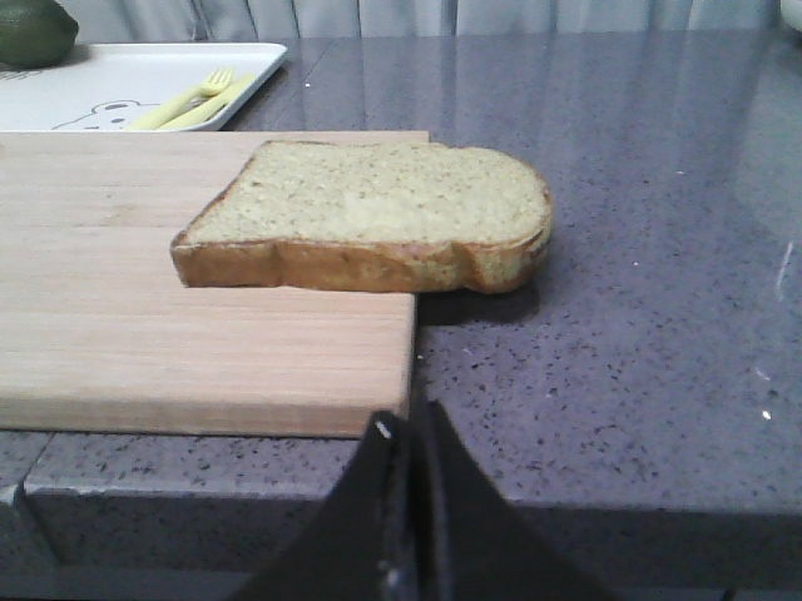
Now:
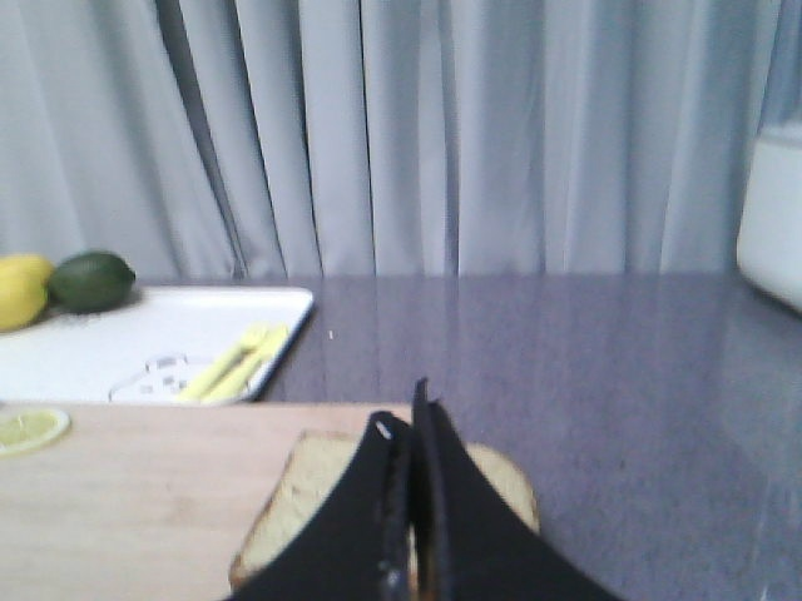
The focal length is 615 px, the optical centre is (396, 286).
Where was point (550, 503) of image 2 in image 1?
[561, 215]
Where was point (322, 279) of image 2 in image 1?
[298, 39]
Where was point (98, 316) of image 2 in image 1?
[39, 70]
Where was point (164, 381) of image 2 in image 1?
[113, 120]
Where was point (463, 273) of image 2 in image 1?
[461, 33]
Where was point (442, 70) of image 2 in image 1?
out of view
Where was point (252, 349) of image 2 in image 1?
[213, 93]
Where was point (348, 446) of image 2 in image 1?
[323, 149]
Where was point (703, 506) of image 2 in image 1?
[740, 214]
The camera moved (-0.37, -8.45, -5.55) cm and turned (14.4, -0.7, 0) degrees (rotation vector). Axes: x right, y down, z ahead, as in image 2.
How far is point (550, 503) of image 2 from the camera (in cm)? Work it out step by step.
Match in image 1: (561, 215)
Lens distortion: small
Without the rotation = (561, 215) rotated by (-14.4, 0.7, 0) degrees = (570, 370)
Shift in y = 370 − 503 = -133 px
Pixels from centre = 370 − 286 = 84 px
Depth = (focal length × move down − pixels from centre × move ahead) ÷ shift = (615 × (-8.45) − 84 × (-5.55)) ÷ (-133) = (-5196.75 − (-466.2)) ÷ (-133) = -4730.55 ÷ (-133) = 35.6 cm
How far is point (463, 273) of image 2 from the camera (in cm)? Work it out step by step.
Match in image 1: (461, 33)
Lens distortion: small
Without the rotation = (461, 33) rotated by (-14.4, 0.7, 0) degrees = (464, 200)
Shift in y = 200 − 273 = -73 px
Pixels from centre = 200 − 286 = -86 px
Depth = (focal length × move down − pixels from centre × move ahead) ÷ shift = (615 × (-8.45) − (-86) × (-5.55)) ÷ (-73) = (-5196.75 − 477.3) ÷ (-73) = -5674.05 ÷ (-73) = 77.7 cm
